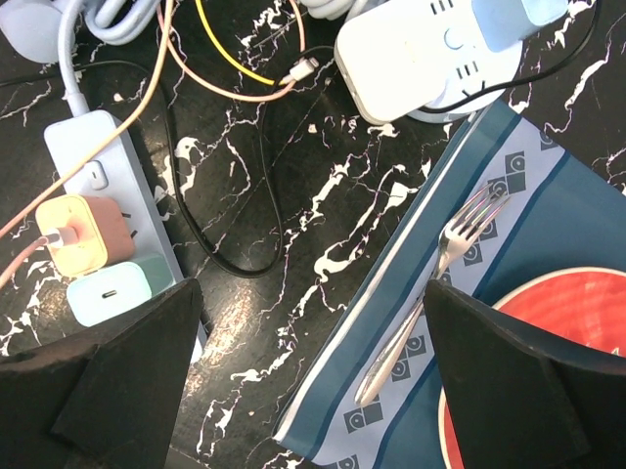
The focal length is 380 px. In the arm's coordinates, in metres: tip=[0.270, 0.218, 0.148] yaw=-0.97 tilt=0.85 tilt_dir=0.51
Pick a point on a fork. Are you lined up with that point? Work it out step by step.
Fork: pixel (468, 224)
Where the gripper would land if it went straight down: (296, 259)
Gap right in the image: about 0.131 m
Gap up in the image: about 0.024 m
Image right, in the arm's axes = (cos(yaw), sin(yaw)) = (cos(-0.97), sin(-0.97)) = (0.565, -0.825)
Image up, in the arm's axes = (-sin(yaw), cos(yaw)) = (0.825, 0.565)
Move = gap right * image right + gap up * image up = 0.131 * (0.565, -0.825) + 0.024 * (0.825, 0.565) = (0.094, -0.095) m
Target = tip + move = (0.270, 0.218) + (0.094, -0.095) = (0.364, 0.123) m
Length of the move = sqrt(0.094^2 + (-0.095)^2) = 0.134 m
Lined up (within 0.02 m)? 0.134 >= 0.02, so no
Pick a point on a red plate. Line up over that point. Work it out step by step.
Red plate: pixel (574, 303)
Where the gripper would land if it went straight down: (296, 259)
Gap right in the image: about 0.213 m
Gap up in the image: about -0.037 m
Image right, in the arm's axes = (cos(yaw), sin(yaw)) = (cos(-0.97), sin(-0.97)) = (0.565, -0.825)
Image up, in the arm's axes = (-sin(yaw), cos(yaw)) = (0.825, 0.565)
Move = gap right * image right + gap up * image up = 0.213 * (0.565, -0.825) + (-0.037) * (0.825, 0.565) = (0.090, -0.197) m
Target = tip + move = (0.270, 0.218) + (0.090, -0.197) = (0.360, 0.021) m
Length of the move = sqrt(0.090^2 + (-0.197)^2) = 0.217 m
Lined up before moving (within 0.02 m)? 0.217 >= 0.02, so no
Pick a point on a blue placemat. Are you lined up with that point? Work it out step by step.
Blue placemat: pixel (561, 220)
Where the gripper would land if it went straight down: (296, 259)
Gap right in the image: about 0.210 m
Gap up in the image: about 0.027 m
Image right, in the arm's axes = (cos(yaw), sin(yaw)) = (cos(-0.97), sin(-0.97)) = (0.565, -0.825)
Image up, in the arm's axes = (-sin(yaw), cos(yaw)) = (0.825, 0.565)
Move = gap right * image right + gap up * image up = 0.210 * (0.565, -0.825) + 0.027 * (0.825, 0.565) = (0.141, -0.158) m
Target = tip + move = (0.270, 0.218) + (0.141, -0.158) = (0.411, 0.060) m
Length of the move = sqrt(0.141^2 + (-0.158)^2) = 0.212 m
Lined up (within 0.02 m)? 0.212 >= 0.02, so no
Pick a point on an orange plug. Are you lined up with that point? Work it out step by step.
Orange plug: pixel (103, 239)
Where the gripper would land if it went straight down: (296, 259)
Gap right in the image: about -0.106 m
Gap up in the image: about 0.018 m
Image right, in the arm's axes = (cos(yaw), sin(yaw)) = (cos(-0.97), sin(-0.97)) = (0.565, -0.825)
Image up, in the arm's axes = (-sin(yaw), cos(yaw)) = (0.825, 0.565)
Move = gap right * image right + gap up * image up = -0.106 * (0.565, -0.825) + 0.018 * (0.825, 0.565) = (-0.045, 0.098) m
Target = tip + move = (0.270, 0.218) + (-0.045, 0.098) = (0.225, 0.316) m
Length of the move = sqrt((-0.045)^2 + 0.098^2) = 0.108 m
Lined up (within 0.02 m)? 0.108 >= 0.02, so no
